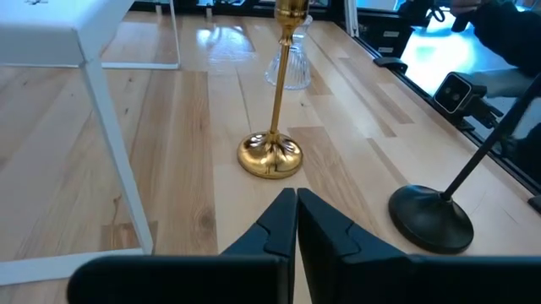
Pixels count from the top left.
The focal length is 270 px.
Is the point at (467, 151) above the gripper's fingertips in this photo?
yes
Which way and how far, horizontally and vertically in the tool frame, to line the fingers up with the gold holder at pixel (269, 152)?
14 millimeters left / 34 millimeters down
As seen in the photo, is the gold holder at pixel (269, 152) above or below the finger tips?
above
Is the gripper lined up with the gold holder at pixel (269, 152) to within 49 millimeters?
yes
